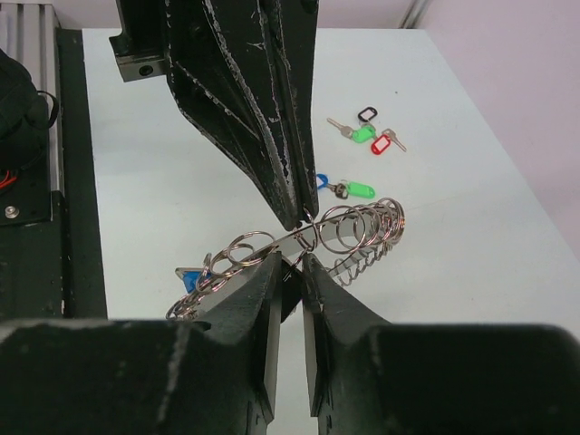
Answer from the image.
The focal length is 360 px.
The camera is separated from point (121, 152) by 0.490 m.
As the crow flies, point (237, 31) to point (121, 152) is 0.435 m.
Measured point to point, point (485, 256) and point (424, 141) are 0.226 m apart.
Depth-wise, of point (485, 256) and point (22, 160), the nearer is point (22, 160).
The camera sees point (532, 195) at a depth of 0.630 m.
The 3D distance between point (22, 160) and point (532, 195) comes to 0.785 m.
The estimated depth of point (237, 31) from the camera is 0.117 m.
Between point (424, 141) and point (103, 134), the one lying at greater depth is point (424, 141).
